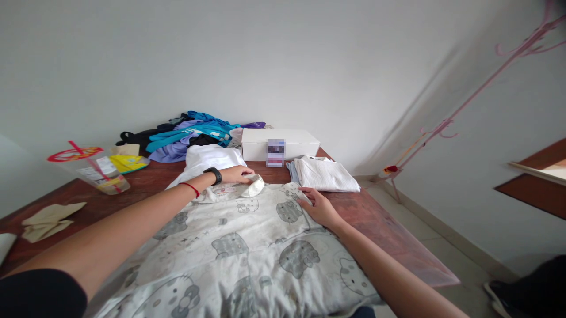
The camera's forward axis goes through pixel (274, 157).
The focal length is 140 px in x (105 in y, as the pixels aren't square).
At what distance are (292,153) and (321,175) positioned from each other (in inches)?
7.28

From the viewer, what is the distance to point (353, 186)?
17.07 inches

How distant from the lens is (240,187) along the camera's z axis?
44.3 cm

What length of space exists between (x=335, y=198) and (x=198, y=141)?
623 millimetres

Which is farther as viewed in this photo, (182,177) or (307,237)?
(182,177)

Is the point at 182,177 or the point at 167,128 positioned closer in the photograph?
the point at 182,177

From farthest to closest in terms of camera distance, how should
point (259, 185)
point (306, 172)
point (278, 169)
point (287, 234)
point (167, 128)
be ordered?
1. point (167, 128)
2. point (278, 169)
3. point (306, 172)
4. point (259, 185)
5. point (287, 234)

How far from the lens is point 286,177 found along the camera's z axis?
52.8cm

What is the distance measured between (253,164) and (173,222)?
34.2cm

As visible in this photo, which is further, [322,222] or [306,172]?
[306,172]

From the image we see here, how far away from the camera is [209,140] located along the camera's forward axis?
64.6 cm

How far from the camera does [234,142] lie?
0.725 m

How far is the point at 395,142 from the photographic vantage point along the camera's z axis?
1.273 m

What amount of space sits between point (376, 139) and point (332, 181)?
3.726ft

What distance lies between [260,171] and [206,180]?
24.7 centimetres

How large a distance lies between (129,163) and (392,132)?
1764 mm

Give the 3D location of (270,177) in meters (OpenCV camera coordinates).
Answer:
(-0.015, 0.101, 0.526)

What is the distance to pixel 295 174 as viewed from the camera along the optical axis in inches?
20.10

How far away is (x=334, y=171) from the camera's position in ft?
1.655

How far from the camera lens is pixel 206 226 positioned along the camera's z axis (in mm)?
304

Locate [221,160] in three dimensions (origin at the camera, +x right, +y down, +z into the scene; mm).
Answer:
(-213, 20, 550)

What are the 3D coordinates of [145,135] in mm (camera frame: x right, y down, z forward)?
(-656, -148, 697)

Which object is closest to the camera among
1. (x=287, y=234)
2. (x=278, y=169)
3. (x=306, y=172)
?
(x=287, y=234)
